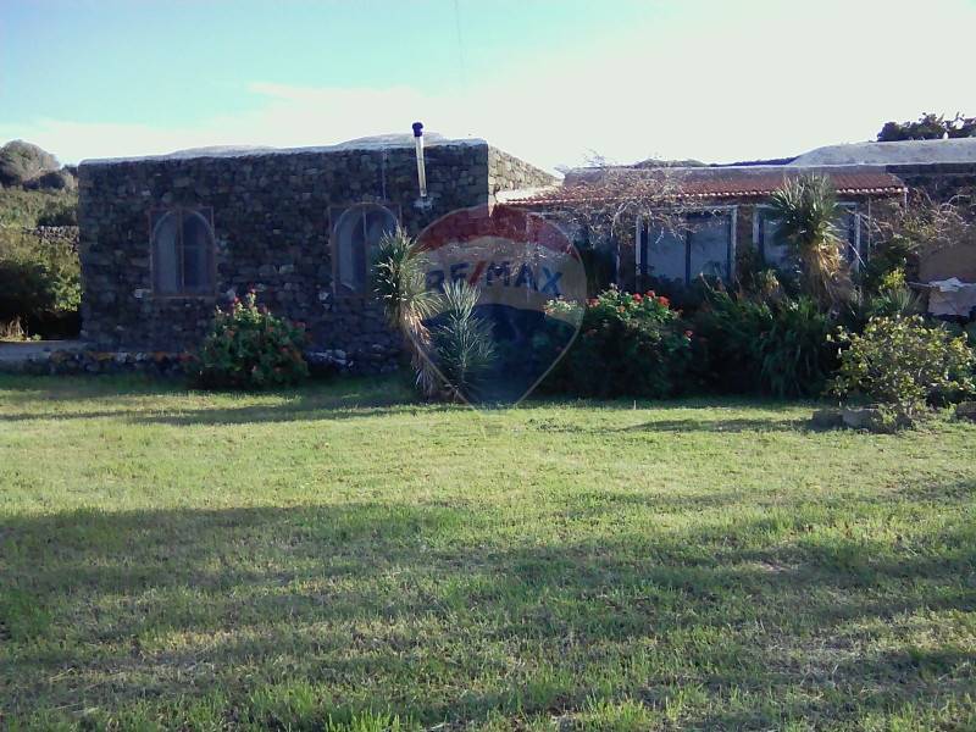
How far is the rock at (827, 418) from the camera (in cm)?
1023.4
